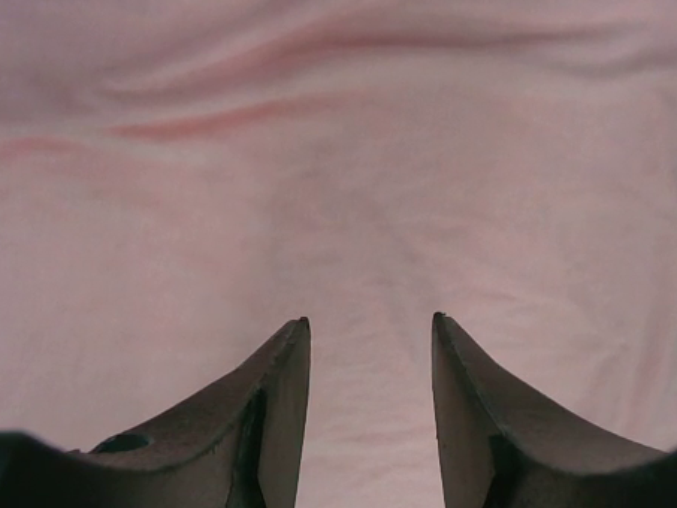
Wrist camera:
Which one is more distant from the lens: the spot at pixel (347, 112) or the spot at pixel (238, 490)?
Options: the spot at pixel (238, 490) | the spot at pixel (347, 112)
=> the spot at pixel (347, 112)
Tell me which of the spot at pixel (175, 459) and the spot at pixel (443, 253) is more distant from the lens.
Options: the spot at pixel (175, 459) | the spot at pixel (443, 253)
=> the spot at pixel (443, 253)
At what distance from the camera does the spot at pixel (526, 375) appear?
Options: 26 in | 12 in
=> 12 in
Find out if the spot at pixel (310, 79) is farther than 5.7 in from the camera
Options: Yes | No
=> Yes
